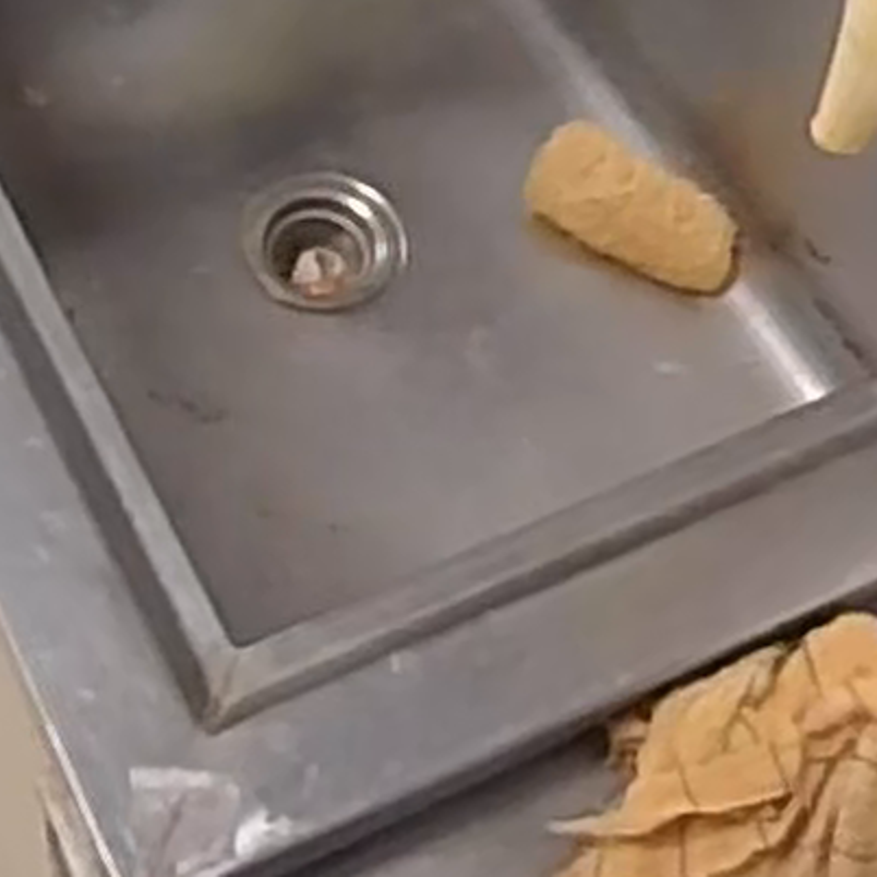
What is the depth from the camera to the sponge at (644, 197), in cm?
125.0
